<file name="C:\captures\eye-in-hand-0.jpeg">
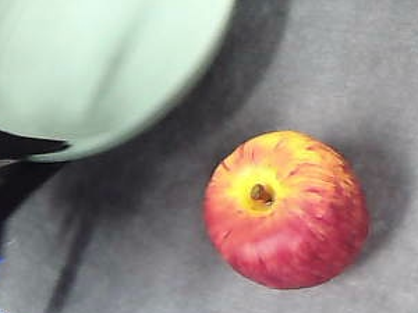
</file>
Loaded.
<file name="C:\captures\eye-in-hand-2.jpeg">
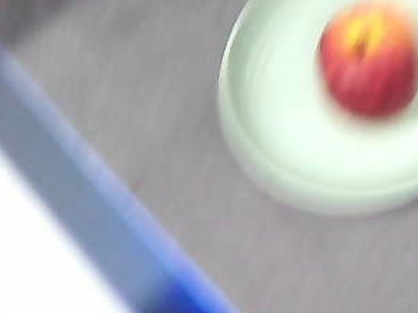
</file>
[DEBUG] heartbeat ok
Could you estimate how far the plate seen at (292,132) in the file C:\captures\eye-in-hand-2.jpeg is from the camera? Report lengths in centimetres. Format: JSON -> {"answer_cm": 46.4}
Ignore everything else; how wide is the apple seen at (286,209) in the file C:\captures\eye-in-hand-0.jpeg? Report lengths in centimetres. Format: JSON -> {"answer_cm": 6.9}
